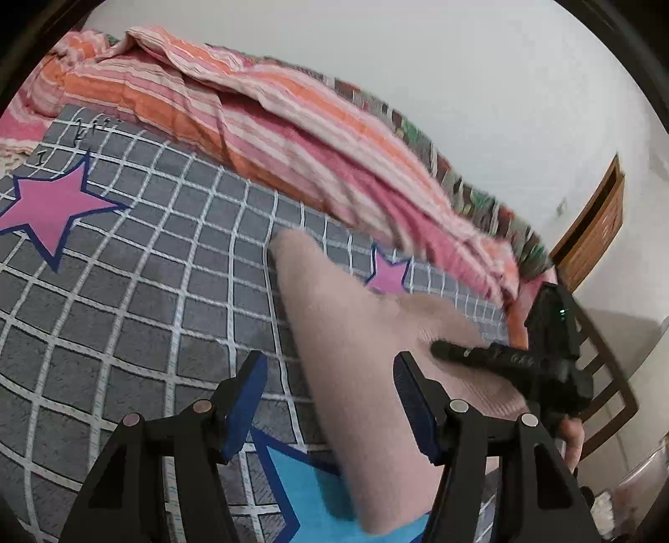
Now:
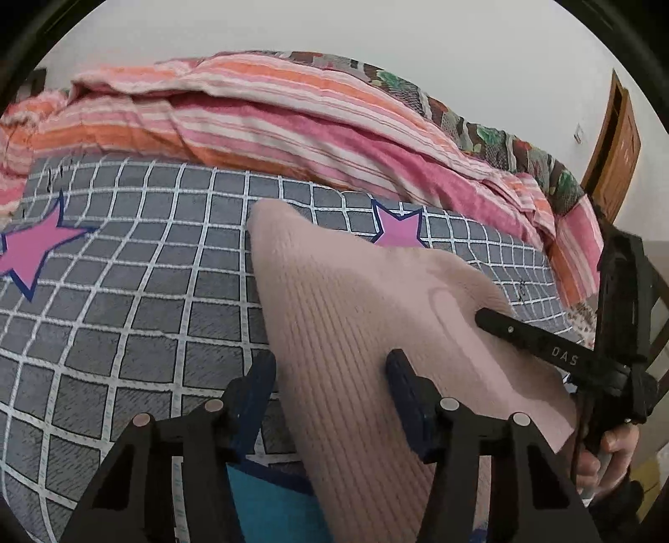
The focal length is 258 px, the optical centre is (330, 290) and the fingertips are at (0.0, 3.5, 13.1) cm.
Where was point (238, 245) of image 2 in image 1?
[261, 262]
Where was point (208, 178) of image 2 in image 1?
[242, 189]
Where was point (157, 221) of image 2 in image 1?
[188, 217]
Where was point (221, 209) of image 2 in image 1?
[249, 223]
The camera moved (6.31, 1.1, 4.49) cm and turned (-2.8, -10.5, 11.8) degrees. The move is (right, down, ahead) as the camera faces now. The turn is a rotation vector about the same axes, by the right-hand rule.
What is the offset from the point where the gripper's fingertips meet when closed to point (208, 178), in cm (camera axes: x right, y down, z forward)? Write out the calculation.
In image 1: (242, 189)
Lens distortion: too large to triangulate
Depth: about 25.9 cm
Right of the camera: about -14.5 cm
Down from the camera: about -13.2 cm
From the fingertips = (right, down, depth) - fingertips = (-14.5, -13.2, 25.9) - (0.0, 3.5, 13.1) = (-14.5, -16.7, 12.8) cm
Between the fingers? no
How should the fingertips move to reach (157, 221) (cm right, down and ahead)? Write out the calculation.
In image 1: (188, 217)
Lens distortion: too large to triangulate
Depth: about 22.9 cm
Right of the camera: about -19.0 cm
Down from the camera: about -7.6 cm
From the fingertips = (right, down, depth) - fingertips = (-19.0, -7.6, 22.9) - (0.0, 3.5, 13.1) = (-19.0, -11.1, 9.8) cm
Between the fingers? no
